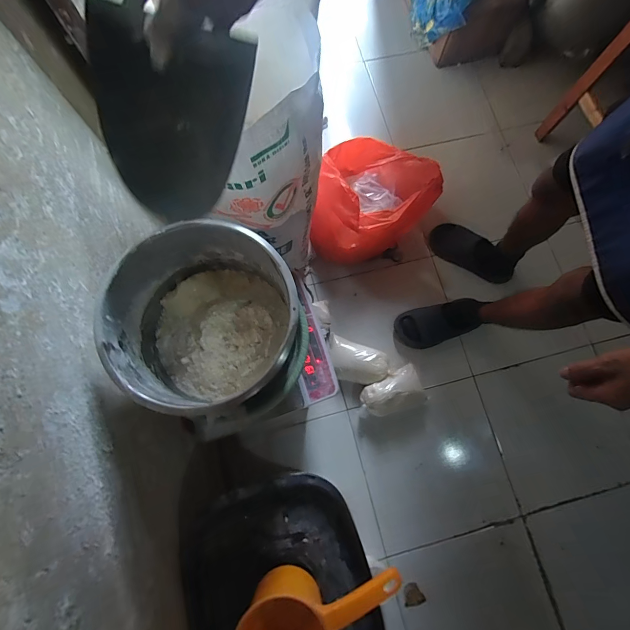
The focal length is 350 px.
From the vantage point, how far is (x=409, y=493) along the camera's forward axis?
3.269ft

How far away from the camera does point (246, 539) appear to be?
614 mm

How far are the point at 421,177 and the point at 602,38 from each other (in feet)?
3.076

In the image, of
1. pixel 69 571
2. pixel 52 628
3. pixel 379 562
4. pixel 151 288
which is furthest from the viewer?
pixel 379 562

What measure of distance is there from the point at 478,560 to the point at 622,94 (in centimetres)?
169.2

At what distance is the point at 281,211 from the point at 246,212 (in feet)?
0.243

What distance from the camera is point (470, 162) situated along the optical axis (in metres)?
1.242

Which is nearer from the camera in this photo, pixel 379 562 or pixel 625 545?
pixel 379 562

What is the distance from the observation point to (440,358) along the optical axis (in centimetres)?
106.4

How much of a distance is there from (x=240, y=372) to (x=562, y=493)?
101.5 cm

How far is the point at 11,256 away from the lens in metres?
0.395

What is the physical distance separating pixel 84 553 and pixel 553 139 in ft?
5.363

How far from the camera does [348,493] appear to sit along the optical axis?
0.975 m

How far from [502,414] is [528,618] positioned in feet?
1.758

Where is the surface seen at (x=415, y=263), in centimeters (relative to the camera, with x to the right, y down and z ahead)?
(32.5, -16.5, 111.8)

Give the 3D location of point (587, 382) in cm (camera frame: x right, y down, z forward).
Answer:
(35.0, 8.6, 44.4)

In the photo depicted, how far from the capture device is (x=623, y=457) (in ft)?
3.318

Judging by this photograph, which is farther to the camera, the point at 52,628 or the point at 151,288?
the point at 151,288

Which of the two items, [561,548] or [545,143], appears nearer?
[545,143]

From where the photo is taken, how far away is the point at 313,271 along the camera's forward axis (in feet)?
3.530

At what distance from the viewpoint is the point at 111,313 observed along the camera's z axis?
48.3 centimetres

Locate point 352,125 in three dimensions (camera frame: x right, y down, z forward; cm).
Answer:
(15.7, -79.5, 145.1)

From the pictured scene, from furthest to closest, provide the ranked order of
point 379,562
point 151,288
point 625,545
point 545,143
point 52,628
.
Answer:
1. point 625,545
2. point 545,143
3. point 379,562
4. point 151,288
5. point 52,628
